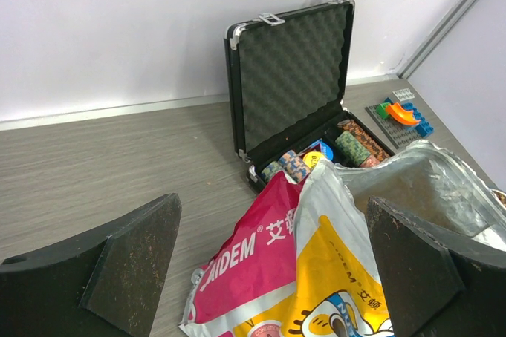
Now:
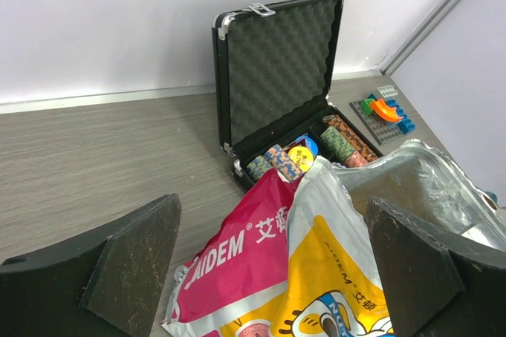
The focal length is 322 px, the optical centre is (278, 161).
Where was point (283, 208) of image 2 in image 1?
[292, 210]
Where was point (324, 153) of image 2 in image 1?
[339, 158]
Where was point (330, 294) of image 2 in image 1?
[338, 294]
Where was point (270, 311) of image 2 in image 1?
[281, 311]
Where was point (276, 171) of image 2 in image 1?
[284, 174]
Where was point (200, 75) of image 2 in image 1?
[217, 84]
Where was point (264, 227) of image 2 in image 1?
[275, 229]
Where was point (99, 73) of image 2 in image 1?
[120, 86]
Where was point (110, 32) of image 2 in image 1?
[130, 47]
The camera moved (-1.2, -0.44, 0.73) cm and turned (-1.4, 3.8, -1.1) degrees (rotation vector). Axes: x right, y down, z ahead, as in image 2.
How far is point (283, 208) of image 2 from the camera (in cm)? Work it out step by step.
Same point in image 1: (292, 210)
Lens distortion: small
With the camera's turn undone = (292, 210) rotated by (1.4, -3.8, 1.1) degrees = (270, 202)
Parallax in x = 270 - 283 = -13 px
Pixels from centre = 270 - 278 = -8 px
Depth = (focal length × move right - pixels from centre × move ahead) / parallax = (322 × (-1.2) - (-8) × 0.73) / (-13) = (-386.4 - (-5.84)) / (-13) = -380.56 / (-13) = 29.3 cm
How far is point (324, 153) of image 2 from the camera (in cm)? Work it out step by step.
Same point in image 1: (339, 158)
Lens distortion: small
With the camera's turn undone = (339, 158) rotated by (1.4, -3.8, 1.1) degrees = (317, 151)
Parallax in x = 317 - 324 = -7 px, too small to triangulate
Depth ≈ 63.6 cm
